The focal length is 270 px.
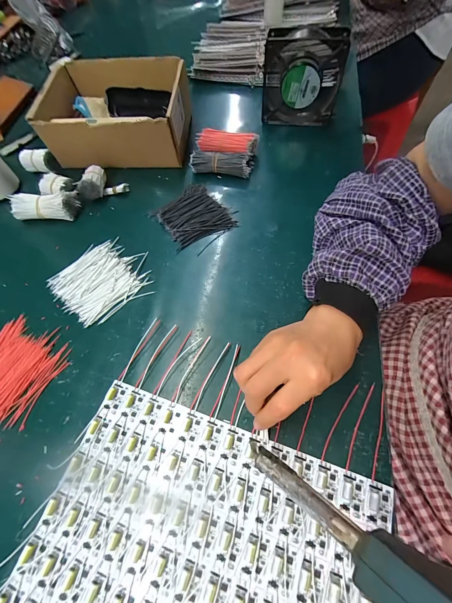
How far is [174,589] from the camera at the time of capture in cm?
21.9

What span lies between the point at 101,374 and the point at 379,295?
31.0 centimetres

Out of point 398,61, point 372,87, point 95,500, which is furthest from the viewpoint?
point 372,87

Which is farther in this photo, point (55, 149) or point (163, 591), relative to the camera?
point (55, 149)

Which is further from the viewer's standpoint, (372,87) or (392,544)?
(372,87)

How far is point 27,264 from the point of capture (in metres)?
0.388

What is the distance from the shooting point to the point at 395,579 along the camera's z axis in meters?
0.130

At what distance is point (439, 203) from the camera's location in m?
0.296

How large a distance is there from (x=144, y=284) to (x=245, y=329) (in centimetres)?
14.9

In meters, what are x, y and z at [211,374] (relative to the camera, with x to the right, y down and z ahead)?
(-0.016, 0.081, 0.301)

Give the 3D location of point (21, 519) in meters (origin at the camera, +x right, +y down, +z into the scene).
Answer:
(-0.187, 0.199, 0.247)

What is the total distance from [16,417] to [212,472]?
0.717ft

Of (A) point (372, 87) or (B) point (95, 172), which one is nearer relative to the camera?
(B) point (95, 172)

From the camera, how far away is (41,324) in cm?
34.3

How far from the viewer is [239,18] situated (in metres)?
0.738

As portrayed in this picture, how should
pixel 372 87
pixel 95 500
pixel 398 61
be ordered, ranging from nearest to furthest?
pixel 95 500 < pixel 398 61 < pixel 372 87

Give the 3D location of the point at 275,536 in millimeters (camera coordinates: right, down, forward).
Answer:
(42, 200, 230)

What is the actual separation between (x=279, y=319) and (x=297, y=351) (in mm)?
104

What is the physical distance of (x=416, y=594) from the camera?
0.123 metres

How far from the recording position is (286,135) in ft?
1.620

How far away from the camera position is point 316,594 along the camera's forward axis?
213 mm

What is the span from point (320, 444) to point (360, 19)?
1.113 meters

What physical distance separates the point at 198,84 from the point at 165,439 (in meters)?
0.678
